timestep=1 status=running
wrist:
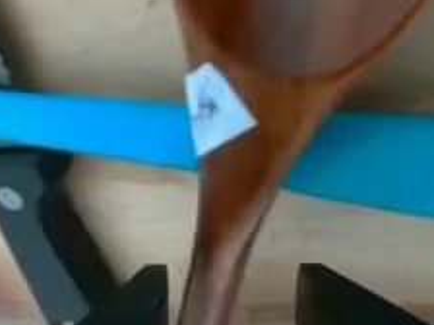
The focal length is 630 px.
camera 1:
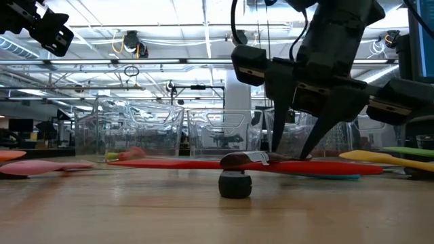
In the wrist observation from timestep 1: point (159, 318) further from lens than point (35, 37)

no

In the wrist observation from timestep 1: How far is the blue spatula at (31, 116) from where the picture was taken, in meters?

0.115

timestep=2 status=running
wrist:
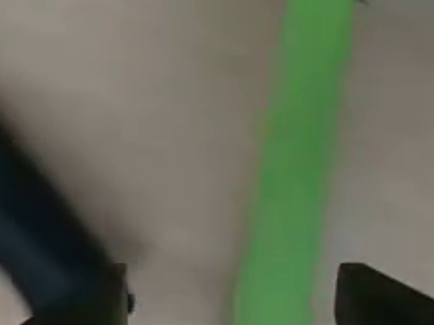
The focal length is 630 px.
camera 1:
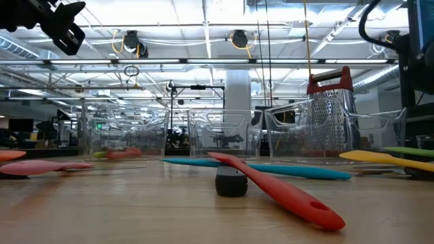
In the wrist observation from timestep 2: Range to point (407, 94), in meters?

0.128

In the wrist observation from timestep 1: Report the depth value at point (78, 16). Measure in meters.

0.111

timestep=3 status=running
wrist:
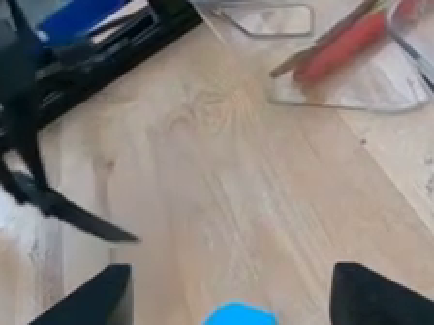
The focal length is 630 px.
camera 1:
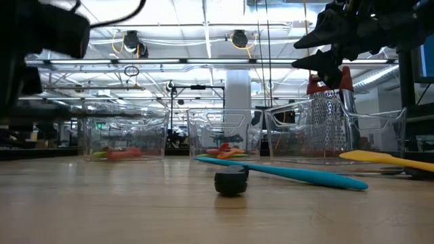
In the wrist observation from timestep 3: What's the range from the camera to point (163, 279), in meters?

0.406

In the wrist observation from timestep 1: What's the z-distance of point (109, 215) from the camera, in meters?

0.138

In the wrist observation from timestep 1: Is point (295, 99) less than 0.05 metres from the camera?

no

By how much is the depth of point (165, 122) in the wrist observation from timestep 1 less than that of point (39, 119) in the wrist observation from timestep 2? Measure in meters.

0.024

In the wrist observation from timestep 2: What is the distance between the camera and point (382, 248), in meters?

0.143

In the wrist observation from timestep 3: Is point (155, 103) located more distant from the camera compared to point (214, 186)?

yes

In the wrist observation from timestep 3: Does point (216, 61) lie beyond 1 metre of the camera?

no

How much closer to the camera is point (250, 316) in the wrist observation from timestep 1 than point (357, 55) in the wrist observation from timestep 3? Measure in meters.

0.320

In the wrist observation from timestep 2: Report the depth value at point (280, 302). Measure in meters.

0.136

